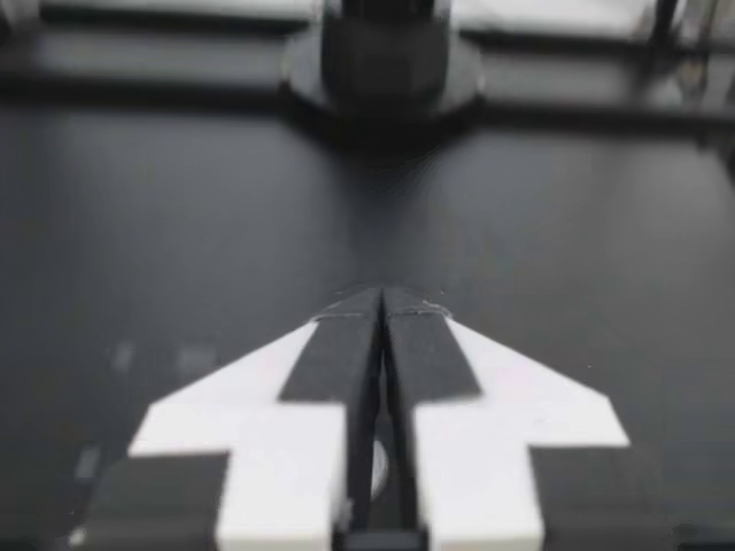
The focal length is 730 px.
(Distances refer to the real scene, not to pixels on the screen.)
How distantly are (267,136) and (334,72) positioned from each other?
95mm

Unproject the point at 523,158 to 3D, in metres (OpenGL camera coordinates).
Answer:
(0.122, 0.104, -0.676)

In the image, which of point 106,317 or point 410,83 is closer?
point 106,317

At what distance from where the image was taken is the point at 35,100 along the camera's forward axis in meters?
0.707

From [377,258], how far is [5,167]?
1.099 ft

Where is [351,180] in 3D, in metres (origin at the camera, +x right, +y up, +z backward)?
(-0.033, 0.079, -0.638)

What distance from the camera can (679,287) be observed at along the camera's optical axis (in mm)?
553

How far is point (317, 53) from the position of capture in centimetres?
77.1

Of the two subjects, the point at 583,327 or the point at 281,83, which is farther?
the point at 281,83

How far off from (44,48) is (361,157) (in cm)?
39.3

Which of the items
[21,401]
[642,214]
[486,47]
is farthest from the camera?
[486,47]

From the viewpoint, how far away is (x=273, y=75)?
0.767m

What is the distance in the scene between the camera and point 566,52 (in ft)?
2.770

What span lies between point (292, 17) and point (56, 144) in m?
0.319

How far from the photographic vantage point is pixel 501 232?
59.4 cm

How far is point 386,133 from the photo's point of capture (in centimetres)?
69.9

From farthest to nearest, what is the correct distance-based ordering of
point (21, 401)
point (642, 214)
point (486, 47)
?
1. point (486, 47)
2. point (642, 214)
3. point (21, 401)

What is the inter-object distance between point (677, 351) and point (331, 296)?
0.800ft

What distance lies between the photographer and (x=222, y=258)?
21.84 inches

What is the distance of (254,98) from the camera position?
725 mm

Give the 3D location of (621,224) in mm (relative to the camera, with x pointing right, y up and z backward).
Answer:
(192, 39, -608)

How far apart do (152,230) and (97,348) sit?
0.123m

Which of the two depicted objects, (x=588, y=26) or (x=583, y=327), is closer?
(x=583, y=327)
